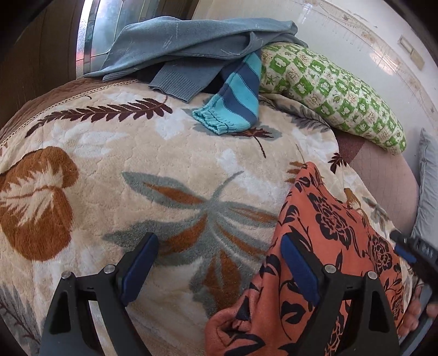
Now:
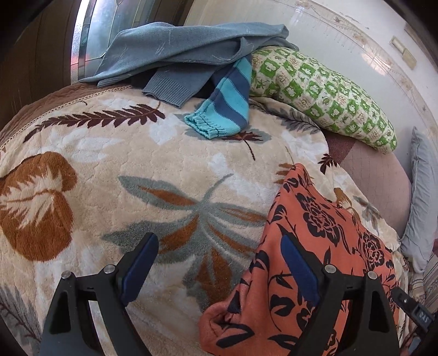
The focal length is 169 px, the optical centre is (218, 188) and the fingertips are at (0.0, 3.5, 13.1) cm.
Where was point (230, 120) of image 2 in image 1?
[239, 116]
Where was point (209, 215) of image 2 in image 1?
[218, 214]
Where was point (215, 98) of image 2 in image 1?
[224, 93]
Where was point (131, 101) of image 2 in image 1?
[137, 95]
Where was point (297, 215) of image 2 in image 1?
[309, 217]
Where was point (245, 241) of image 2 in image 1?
[255, 243]
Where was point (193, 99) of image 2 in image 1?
[201, 94]
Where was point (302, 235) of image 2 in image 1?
[314, 238]
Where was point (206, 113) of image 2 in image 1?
[215, 108]
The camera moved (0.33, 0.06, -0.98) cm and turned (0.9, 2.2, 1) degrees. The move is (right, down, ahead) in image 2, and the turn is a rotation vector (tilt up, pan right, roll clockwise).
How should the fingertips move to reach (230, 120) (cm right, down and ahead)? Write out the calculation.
Same point in image 1: (239, 116)
Lens distortion: small
Without the rotation = (239, 116) rotated by (-0.9, -2.2, -1) degrees = (231, 119)
Parallax in x = 231 - 230 = 1 px, too small to triangulate
Depth ~ 28.0 cm
Right of the camera ~ 2.1 cm
Down from the camera ~ -12.1 cm
From the fingertips = (right, down, depth) - fingertips = (2.1, -12.1, 28.0) - (0.0, 3.5, 13.1) = (2.1, -15.6, 14.9) cm
Between the fingers? no
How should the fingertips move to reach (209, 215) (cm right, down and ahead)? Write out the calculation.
Same point in image 1: (218, 214)
Lens distortion: small
Without the rotation = (218, 214) rotated by (-0.9, -2.2, -1) degrees = (212, 217)
Parallax in x = 212 - 209 = 3 px, too small to triangulate
Depth ~ 16.2 cm
Right of the camera = (x - centre x) * depth / focal length = (209 - 218) * 16.2 / 169 = -0.9 cm
Down from the camera = (y - centre y) * depth / focal length = (215 - 188) * 16.2 / 169 = 2.6 cm
From the fingertips = (right, down, depth) - fingertips = (-0.9, 2.6, 16.2) - (0.0, 3.5, 13.1) = (-0.9, -0.9, 3.1) cm
Between the fingers? no
